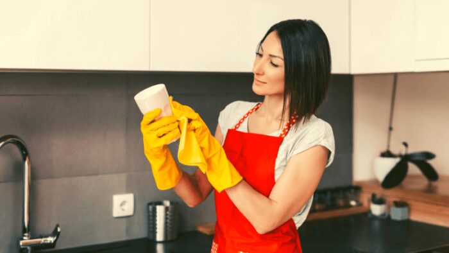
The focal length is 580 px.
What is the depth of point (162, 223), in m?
2.04
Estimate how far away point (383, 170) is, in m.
2.54
